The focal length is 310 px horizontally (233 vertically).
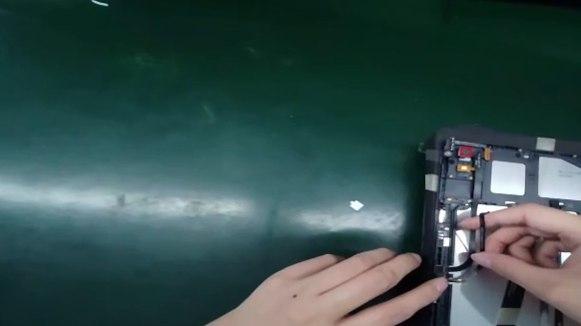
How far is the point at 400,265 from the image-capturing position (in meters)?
0.16

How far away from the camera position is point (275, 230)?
0.25m

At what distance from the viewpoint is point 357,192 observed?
0.835 ft

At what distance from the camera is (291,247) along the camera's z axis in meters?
0.24

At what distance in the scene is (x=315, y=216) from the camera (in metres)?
0.25

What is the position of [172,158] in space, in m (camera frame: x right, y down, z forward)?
(-0.085, -0.001, 0.289)

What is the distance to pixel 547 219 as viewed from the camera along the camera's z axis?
0.12 m

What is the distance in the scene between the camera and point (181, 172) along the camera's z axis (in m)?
0.28

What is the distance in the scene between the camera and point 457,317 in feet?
0.52

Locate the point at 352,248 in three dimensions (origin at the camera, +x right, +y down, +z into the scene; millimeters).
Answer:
(45, 89, 237)

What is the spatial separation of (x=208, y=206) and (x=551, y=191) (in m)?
0.26

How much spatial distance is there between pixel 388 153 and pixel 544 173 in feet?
0.41

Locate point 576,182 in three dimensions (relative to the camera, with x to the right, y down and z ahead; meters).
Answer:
(0.206, 0.013, 0.180)

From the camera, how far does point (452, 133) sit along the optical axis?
8.16 inches

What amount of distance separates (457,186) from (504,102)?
0.15 meters

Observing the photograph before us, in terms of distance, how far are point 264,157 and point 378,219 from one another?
113 mm
